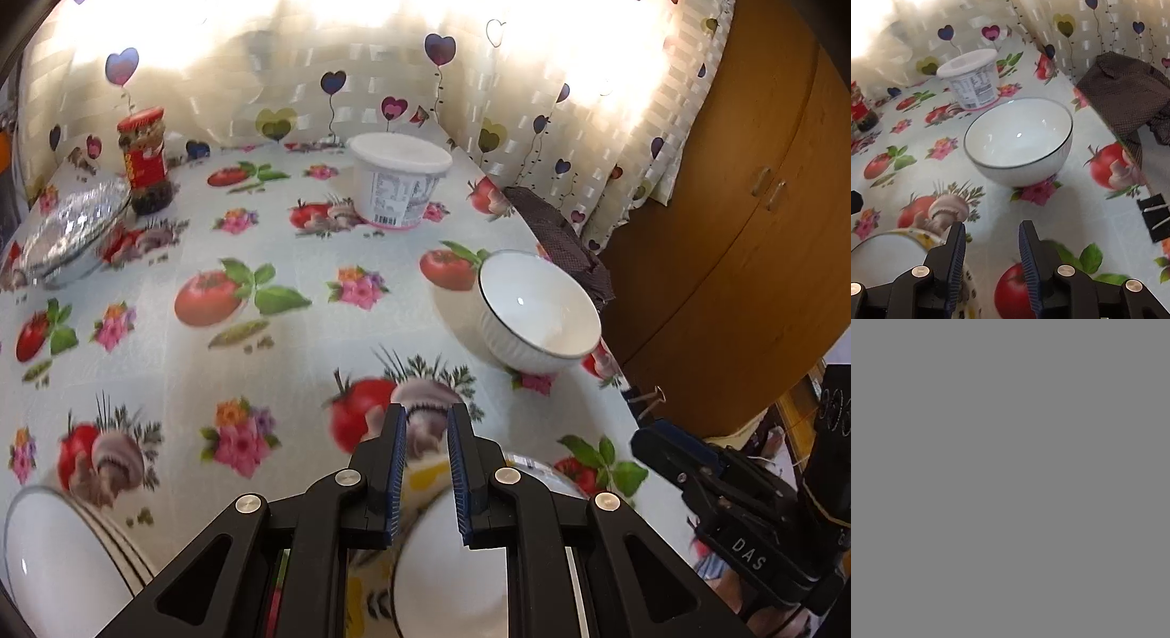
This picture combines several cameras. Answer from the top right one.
Prompt: Quick one: depth of the bench at pixel (1083, 224), in centimetres? Leave out the unit.
Response: 20.9

Prompt: How much further from the lens than point (1027, 180) is point (1078, 96), in centimetres? Leave out the unit.
Response: 11.6

Prompt: Has the black-rimmed white bowl at pixel (1020, 141) got more than 40 cm of space between it and the camera? (Y/N)
Response: N.

Prompt: How far is point (943, 90) from me, looking through this camera, in centimetres? Leave out the unit.
Response: 55.1

Prompt: Range to point (1044, 151), in centimetres? Leave out the unit.
Response: 28.0

Prompt: distance from camera to point (995, 148), in centimetres? Leave out the unit.
Response: 27.4

Prompt: Estimate the distance that separates the black-rimmed white bowl at pixel (1020, 141) and the bench at pixel (1083, 224). [centimetres] Leave out the unit.
Response: 12.7

Prompt: Guess how far point (1138, 157) is from the lens. [centimetres] Leave out the unit.
Response: 50.2

